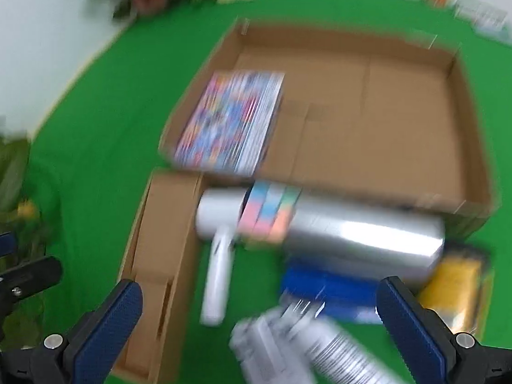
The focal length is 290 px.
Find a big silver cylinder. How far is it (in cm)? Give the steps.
Location: (343, 237)
Edges: (357, 276), (371, 204)
Apparent span = √((371 − 357)² + (276 − 204)²) = 73 px
Real span ≈ 7.8 cm
Distance = focal length × real span ÷ apparent span = 290 × 7.8 ÷ 73 = 31.0 cm
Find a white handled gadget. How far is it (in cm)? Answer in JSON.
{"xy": [219, 208], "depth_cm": 35.1}
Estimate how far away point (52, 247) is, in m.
0.431
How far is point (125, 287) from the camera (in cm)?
9.6
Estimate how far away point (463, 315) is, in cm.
20.9
